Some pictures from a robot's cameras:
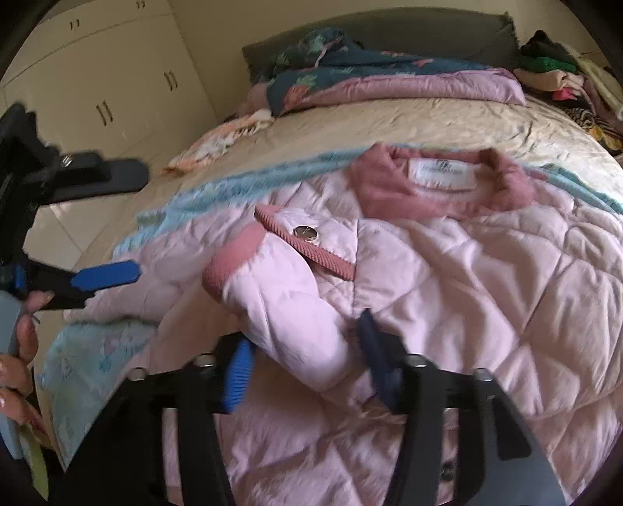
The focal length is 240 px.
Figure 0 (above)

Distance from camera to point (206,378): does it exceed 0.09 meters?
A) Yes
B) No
B

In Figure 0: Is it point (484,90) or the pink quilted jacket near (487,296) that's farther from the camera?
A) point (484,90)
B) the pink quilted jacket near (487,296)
A

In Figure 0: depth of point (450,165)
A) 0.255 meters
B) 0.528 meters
A

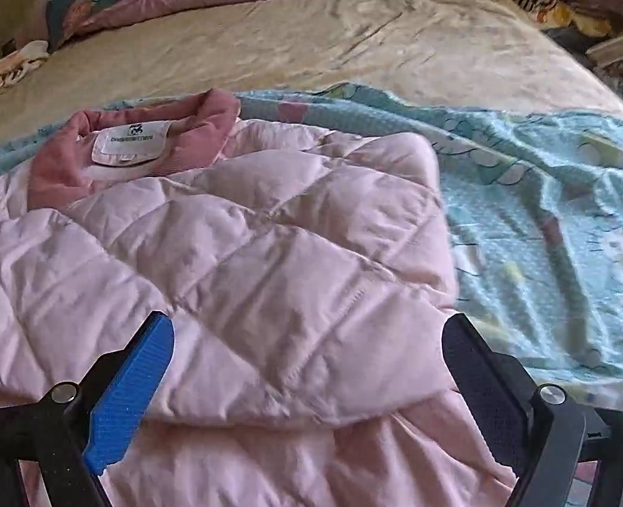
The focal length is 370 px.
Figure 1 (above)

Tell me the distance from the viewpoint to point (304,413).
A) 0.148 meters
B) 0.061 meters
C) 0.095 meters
A

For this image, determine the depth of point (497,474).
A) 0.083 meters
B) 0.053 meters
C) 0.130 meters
C

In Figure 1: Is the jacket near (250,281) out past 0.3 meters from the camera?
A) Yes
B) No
B

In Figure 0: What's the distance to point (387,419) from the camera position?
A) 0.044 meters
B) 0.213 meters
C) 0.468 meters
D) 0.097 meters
D

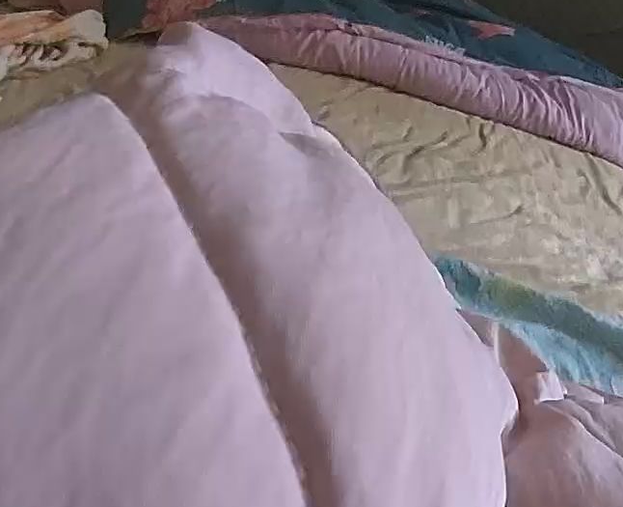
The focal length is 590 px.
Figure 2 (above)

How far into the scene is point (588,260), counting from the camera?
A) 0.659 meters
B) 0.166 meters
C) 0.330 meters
A

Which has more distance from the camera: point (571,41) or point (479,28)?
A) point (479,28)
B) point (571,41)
B

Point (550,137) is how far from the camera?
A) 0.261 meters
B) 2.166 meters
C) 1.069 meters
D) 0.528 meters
C

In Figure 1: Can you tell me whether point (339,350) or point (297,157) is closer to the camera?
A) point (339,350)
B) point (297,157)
A

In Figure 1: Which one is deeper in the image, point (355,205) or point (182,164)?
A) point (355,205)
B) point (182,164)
B

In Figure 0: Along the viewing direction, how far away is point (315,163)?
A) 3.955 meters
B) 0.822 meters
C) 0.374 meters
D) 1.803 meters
C

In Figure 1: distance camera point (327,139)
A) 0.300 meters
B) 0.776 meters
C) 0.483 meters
A

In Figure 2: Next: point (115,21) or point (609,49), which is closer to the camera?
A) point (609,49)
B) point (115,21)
B

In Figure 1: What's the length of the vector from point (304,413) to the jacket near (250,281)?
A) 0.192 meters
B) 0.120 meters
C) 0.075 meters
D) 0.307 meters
C

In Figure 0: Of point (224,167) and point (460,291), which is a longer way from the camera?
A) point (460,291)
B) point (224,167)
B

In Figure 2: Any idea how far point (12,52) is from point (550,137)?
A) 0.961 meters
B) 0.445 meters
A

